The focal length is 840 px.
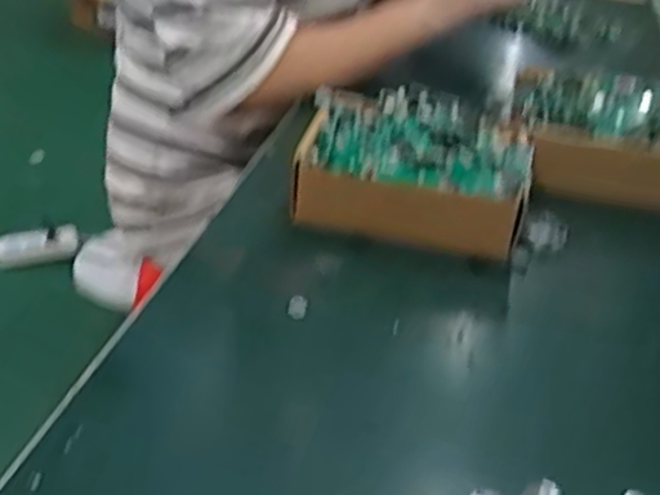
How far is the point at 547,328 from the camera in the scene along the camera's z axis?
56.9cm

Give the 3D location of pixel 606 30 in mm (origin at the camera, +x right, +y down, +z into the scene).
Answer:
(352, -276, 1066)

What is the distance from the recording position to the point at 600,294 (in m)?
0.590

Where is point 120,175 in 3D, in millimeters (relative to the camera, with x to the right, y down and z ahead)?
(-248, -85, 990)

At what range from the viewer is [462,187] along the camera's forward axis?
59.4cm

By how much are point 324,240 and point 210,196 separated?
35.7 cm

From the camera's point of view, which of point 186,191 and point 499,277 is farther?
point 186,191

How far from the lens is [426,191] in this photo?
59.2 cm

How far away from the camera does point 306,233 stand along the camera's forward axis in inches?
24.09

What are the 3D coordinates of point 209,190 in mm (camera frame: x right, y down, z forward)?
(-134, -64, 930)

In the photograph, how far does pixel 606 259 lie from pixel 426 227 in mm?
142

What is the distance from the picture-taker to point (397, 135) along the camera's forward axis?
2.002ft

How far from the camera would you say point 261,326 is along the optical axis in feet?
1.687

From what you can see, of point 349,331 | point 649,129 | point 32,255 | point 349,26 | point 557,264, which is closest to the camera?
point 349,331

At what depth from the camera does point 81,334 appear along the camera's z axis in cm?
165.3

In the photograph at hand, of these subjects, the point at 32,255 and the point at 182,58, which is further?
the point at 32,255

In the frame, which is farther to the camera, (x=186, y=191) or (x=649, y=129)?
(x=186, y=191)

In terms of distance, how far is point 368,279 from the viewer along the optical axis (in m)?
0.563

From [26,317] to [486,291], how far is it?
1323mm

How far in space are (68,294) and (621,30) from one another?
1.165 metres

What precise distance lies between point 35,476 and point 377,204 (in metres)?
0.302

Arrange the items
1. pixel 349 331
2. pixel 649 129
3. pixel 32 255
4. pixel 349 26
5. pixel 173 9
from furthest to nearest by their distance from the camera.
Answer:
pixel 32 255 → pixel 349 26 → pixel 173 9 → pixel 649 129 → pixel 349 331

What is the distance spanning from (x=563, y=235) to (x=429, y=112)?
0.137 meters
